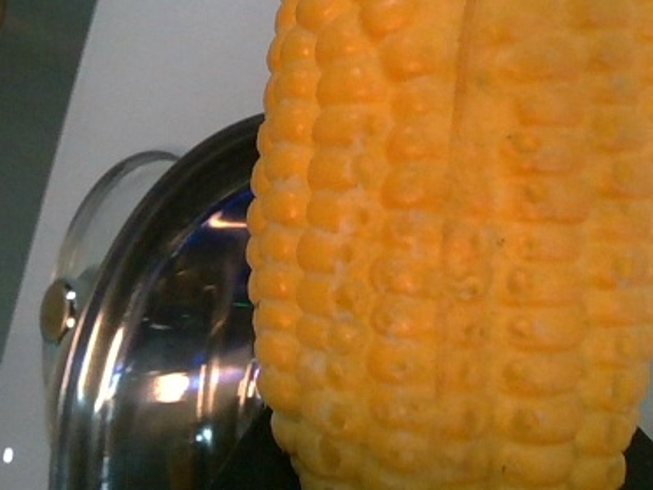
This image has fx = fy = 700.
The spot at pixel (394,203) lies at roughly 6 centimeters from the camera.
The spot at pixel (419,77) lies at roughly 6 centimeters from the camera.
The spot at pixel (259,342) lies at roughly 7 centimeters from the camera.
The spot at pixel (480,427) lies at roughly 6 centimeters from the camera.
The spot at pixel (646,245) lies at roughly 6 centimeters from the camera.
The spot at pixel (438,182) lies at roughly 6 centimeters from the camera.
